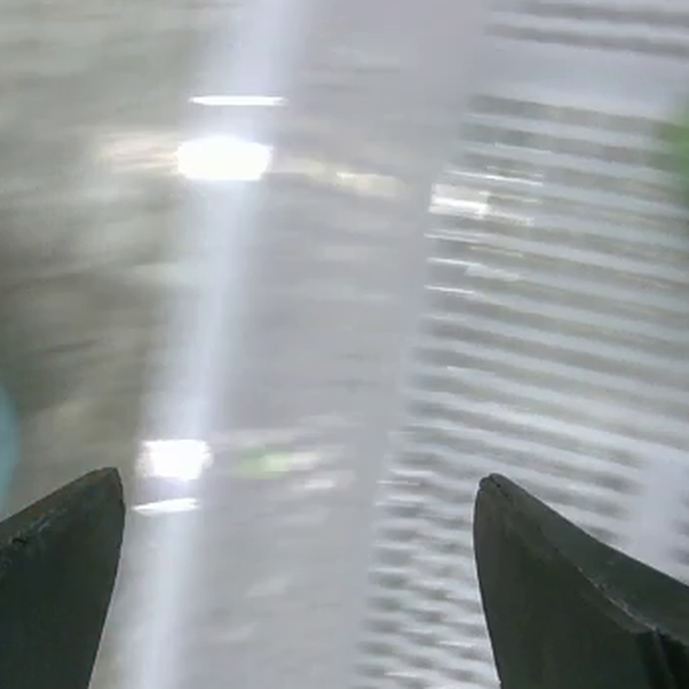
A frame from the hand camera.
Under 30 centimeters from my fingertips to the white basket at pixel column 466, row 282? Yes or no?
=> Yes.
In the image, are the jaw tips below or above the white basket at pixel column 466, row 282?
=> Below.
